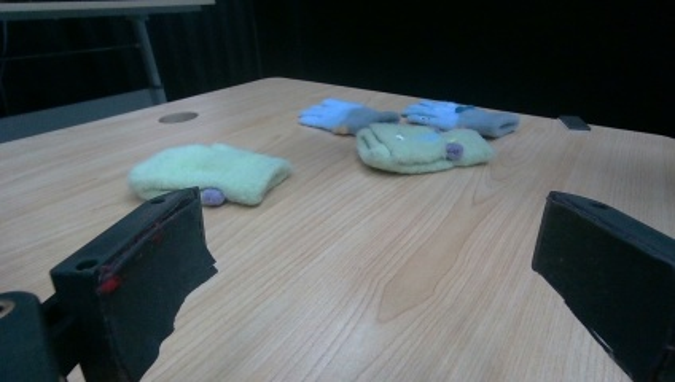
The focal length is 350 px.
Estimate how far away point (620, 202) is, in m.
0.25
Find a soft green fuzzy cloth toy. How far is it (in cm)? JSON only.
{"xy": [403, 148], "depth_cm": 28.7}
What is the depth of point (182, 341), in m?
0.16
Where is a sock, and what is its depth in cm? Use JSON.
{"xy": [338, 115], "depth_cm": 41.0}
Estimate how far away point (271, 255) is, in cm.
20.9
